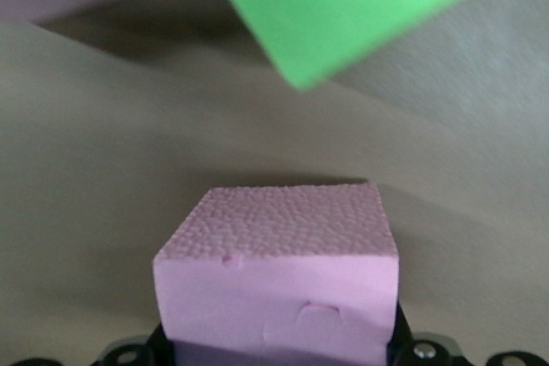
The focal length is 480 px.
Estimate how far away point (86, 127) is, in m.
0.176
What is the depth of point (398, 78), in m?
0.171
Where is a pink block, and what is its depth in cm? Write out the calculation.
Position in the image: (275, 279)
Endpoints: (159, 304), (395, 304)
Size in pixels = 395 − 159 = 236 px
True size ≈ 5.9 cm
Distance from the camera = focal length × true size ÷ size in pixels = 480 × 5.9 ÷ 236 = 12.0 cm
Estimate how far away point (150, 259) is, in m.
0.185
